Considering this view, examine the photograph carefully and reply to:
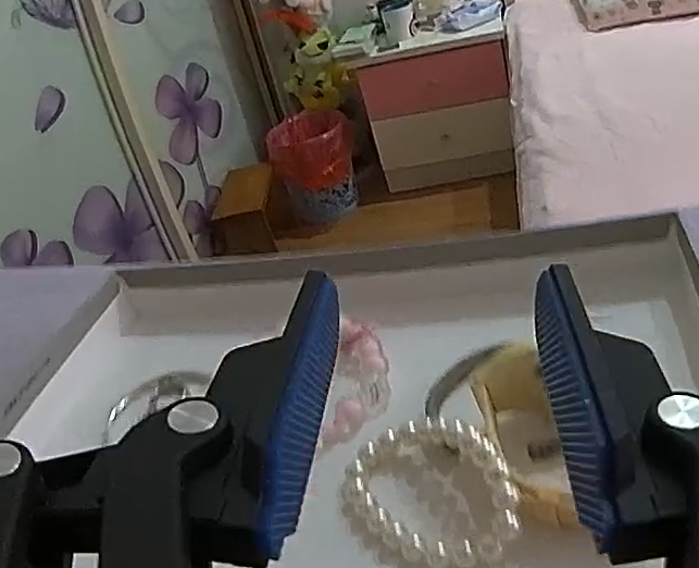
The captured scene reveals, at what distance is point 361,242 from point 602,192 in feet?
3.327

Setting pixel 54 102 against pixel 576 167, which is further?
pixel 54 102

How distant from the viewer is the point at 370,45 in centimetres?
188.8

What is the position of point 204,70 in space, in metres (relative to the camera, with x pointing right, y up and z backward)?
(-0.445, 0.621, -1.915)

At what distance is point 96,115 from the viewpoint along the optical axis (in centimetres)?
146.7

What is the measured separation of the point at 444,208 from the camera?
192.3cm

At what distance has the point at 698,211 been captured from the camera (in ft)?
1.118

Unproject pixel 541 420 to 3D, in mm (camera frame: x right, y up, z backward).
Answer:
(72, -55, -251)

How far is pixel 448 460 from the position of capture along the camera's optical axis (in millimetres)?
261

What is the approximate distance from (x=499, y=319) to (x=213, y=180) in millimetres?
1716

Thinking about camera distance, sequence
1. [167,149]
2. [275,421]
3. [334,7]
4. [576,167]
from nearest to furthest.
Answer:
[275,421] → [576,167] → [167,149] → [334,7]

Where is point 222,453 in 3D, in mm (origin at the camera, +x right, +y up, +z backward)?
(-15, -20, -75)

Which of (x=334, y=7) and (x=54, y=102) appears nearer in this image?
(x=54, y=102)

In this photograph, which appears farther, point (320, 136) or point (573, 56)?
point (320, 136)

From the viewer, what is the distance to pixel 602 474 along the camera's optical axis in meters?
0.069

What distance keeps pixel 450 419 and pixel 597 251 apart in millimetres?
111

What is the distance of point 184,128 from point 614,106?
115.4 centimetres

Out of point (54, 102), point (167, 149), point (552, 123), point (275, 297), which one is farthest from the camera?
point (167, 149)

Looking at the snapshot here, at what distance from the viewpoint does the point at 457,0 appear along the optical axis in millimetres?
1897

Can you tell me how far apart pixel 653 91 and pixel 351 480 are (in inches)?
45.73

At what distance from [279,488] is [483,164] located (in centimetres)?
197.2

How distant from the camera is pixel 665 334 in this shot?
0.899ft

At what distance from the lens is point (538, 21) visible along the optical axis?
1.708 m
